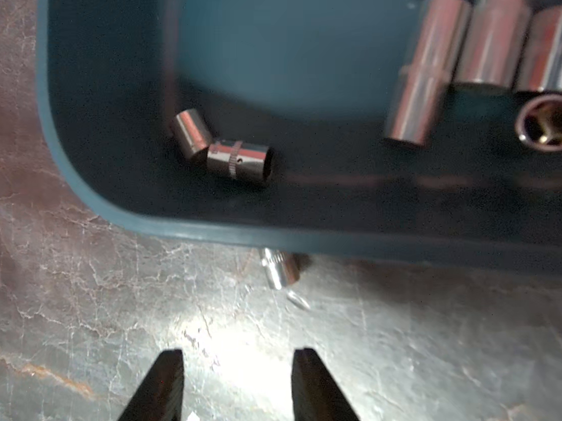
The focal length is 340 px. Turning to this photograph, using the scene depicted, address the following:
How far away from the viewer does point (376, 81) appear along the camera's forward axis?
13.9 centimetres

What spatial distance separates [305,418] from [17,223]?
0.20m

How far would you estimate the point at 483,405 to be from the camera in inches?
5.65

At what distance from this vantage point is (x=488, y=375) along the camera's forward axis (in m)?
0.14

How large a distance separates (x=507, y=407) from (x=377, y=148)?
9.8cm

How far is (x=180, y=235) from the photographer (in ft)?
0.30

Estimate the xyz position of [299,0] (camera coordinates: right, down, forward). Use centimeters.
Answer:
(0.7, -8.5, 14.3)

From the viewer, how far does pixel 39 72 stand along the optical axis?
0.327ft

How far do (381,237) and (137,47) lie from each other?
12.7cm

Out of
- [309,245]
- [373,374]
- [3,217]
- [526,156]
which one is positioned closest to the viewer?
[309,245]

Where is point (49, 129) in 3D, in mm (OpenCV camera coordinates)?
(-76, -25, 100)

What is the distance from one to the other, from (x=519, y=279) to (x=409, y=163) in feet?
0.17

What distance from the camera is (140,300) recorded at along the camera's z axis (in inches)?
6.83

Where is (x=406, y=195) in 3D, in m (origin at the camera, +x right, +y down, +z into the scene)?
(0.045, -0.006, 0.135)

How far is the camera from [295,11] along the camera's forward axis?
0.14 metres

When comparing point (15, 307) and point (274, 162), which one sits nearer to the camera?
point (274, 162)

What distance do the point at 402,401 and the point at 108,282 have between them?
5.77 inches

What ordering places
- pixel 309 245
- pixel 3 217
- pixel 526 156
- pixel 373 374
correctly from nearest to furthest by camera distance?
pixel 309 245 < pixel 526 156 < pixel 373 374 < pixel 3 217

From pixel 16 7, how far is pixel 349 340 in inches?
10.16

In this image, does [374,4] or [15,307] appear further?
[15,307]

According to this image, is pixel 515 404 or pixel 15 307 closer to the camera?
pixel 515 404

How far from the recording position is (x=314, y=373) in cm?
8.8

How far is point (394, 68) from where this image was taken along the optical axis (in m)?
0.14
